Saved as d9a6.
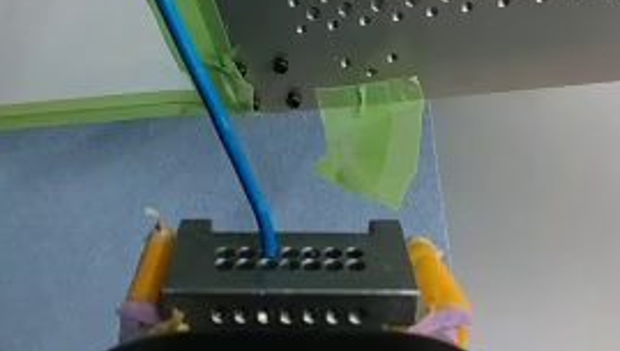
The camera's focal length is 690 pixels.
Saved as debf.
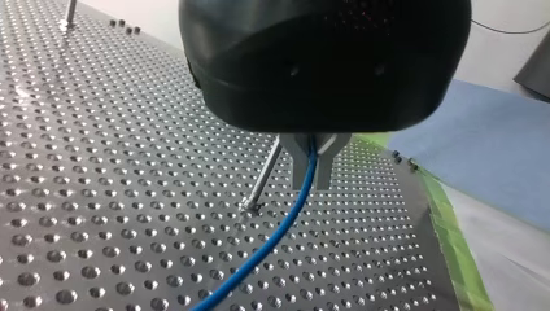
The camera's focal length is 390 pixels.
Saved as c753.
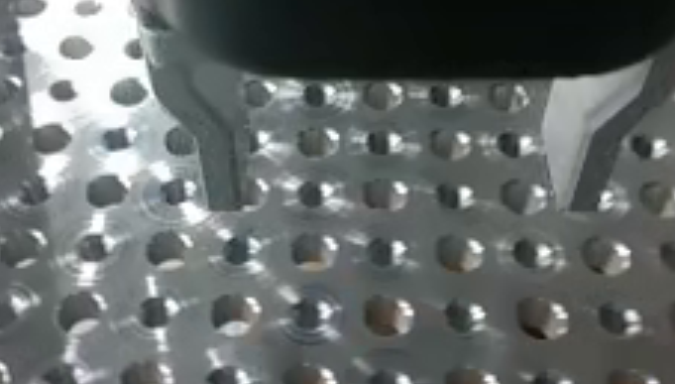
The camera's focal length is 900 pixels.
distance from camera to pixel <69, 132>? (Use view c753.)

About 19.4 cm.

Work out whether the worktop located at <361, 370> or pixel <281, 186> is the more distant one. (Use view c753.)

Pixel <281, 186>.

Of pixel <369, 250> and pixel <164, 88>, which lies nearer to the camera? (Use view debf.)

Pixel <369, 250>.

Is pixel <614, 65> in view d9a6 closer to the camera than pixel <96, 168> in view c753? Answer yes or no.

No.

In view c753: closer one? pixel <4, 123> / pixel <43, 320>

Pixel <43, 320>.

